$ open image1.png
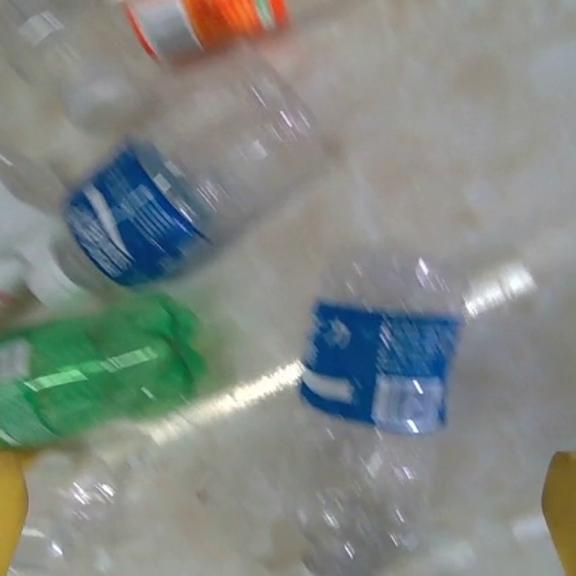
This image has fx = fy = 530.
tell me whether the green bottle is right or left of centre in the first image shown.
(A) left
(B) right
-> (A)
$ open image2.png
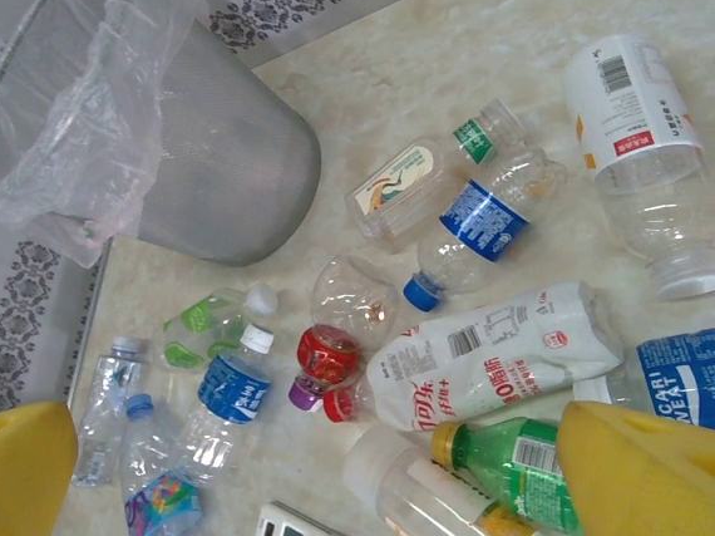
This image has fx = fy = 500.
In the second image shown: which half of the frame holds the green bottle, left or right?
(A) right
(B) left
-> (A)
